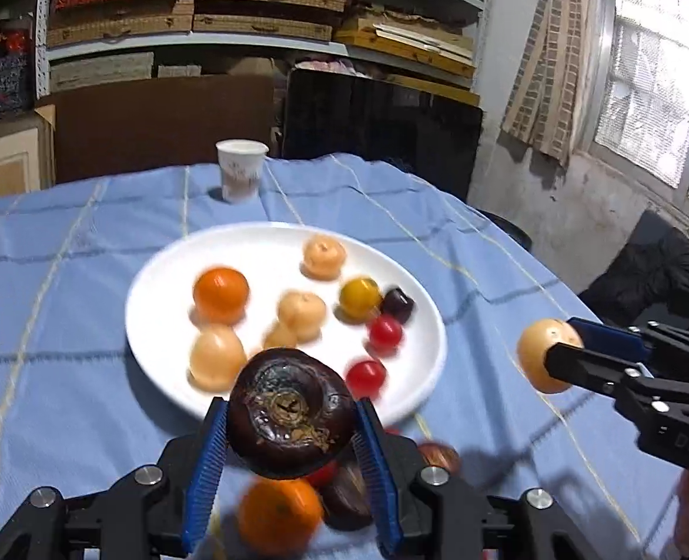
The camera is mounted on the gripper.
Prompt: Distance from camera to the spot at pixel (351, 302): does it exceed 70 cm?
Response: no

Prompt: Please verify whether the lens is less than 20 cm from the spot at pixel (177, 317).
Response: no

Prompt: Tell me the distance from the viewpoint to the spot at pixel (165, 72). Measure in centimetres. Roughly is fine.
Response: Looks like 106 cm.

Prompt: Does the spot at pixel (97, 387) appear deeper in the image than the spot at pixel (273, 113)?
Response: no

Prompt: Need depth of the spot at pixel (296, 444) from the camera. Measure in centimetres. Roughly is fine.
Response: 10 cm.

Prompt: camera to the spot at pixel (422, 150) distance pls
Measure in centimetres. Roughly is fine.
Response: Close to 155 cm.

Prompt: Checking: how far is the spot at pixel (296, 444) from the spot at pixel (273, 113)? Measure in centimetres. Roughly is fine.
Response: Estimated: 138 cm.

